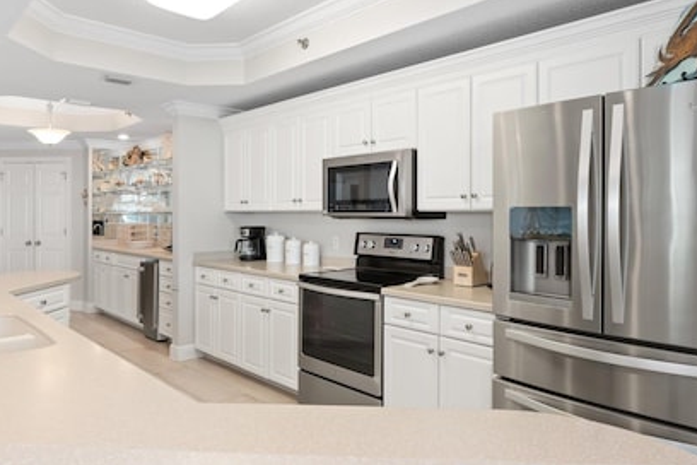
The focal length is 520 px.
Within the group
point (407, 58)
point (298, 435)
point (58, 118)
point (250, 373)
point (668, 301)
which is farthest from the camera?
point (58, 118)

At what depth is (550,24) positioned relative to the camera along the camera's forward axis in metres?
2.76

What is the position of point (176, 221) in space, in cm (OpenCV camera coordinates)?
(-153, -10, 455)

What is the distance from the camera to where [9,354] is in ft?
5.00

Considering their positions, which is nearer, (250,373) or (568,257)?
(568,257)

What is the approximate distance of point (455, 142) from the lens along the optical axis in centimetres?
301

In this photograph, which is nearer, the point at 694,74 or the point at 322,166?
the point at 694,74

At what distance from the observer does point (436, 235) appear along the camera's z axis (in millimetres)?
3528

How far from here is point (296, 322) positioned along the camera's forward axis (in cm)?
361

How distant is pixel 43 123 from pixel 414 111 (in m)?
4.81

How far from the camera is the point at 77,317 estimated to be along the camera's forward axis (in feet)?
21.1

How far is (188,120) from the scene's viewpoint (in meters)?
4.54

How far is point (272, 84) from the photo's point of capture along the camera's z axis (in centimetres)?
389

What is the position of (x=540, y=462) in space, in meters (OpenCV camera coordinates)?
(0.25, 0.30, 0.70)

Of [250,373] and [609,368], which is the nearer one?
[609,368]

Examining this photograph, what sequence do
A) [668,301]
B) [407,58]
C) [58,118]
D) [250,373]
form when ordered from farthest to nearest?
[58,118], [250,373], [407,58], [668,301]

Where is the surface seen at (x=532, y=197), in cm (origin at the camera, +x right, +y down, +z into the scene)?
(74, -14, 216)

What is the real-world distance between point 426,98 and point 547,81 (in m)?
0.73

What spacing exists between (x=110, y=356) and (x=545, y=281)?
65.1 inches

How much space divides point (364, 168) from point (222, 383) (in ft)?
6.64

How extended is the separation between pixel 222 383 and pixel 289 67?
7.98 feet

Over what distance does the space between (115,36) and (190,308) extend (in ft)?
7.77

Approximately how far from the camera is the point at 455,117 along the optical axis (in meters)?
3.00
